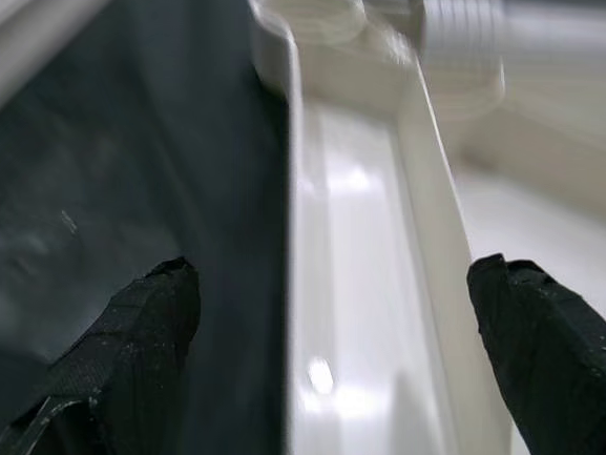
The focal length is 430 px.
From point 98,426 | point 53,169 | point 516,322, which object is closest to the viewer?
point 98,426

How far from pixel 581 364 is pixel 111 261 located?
0.495 feet

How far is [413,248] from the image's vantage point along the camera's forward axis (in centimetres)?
19.3

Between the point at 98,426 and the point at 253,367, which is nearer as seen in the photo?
the point at 98,426

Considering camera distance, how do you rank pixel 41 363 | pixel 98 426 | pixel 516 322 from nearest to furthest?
pixel 98 426 → pixel 516 322 → pixel 41 363

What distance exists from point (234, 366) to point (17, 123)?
16.3cm

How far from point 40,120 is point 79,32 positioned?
81 mm

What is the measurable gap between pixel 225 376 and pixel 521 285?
0.313 feet

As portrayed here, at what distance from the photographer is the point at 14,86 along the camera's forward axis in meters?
0.219

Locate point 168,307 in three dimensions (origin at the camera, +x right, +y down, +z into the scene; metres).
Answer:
(-0.027, 0.016, 0.086)

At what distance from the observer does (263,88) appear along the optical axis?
24.1 centimetres

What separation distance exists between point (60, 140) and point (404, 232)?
0.167 m

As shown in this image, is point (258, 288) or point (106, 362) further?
point (258, 288)

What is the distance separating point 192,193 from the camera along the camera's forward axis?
18.7 centimetres

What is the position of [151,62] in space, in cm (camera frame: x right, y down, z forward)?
(-8.7, -9.5, 24.4)

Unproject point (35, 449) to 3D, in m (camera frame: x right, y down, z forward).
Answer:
(-0.033, 0.028, 0.053)

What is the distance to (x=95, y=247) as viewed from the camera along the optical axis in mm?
165

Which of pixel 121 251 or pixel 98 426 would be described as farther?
pixel 121 251

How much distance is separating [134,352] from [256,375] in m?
0.080

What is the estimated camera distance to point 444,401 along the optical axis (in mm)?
149

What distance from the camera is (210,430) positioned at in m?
0.129

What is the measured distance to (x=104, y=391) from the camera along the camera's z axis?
0.060 metres

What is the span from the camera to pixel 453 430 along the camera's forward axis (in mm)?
142
